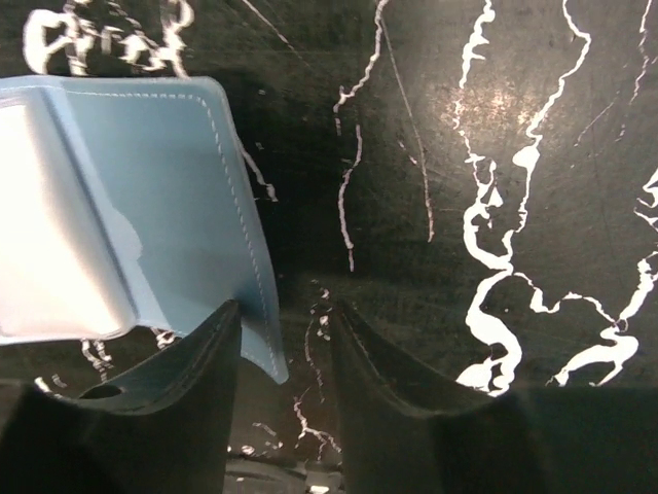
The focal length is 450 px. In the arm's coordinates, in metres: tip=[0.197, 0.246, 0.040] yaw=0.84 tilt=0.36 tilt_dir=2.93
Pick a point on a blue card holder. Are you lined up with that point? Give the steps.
Blue card holder: pixel (142, 134)
Going straight down, the gripper lands at: (295, 269)
Error right in the picture ≈ -0.051 m
Error up in the picture ≈ 0.051 m
Picture right, in the arm's axes = (cos(yaw), sin(yaw)) = (cos(0.84), sin(0.84)) = (0.667, 0.745)
Picture up, in the arm's axes = (-sin(yaw), cos(yaw)) = (-0.745, 0.667)
Move = error right * picture right + error up * picture up = -0.051 * (0.667, 0.745) + 0.051 * (-0.745, 0.667) = (-0.072, -0.004) m
New position = tip + move = (0.197, 0.246) + (-0.072, -0.004) = (0.125, 0.242) m
Distance to move = sqrt((-0.072)^2 + (-0.004)^2) = 0.072 m
Lined up (within 0.02 m)? 0.072 >= 0.02, so no
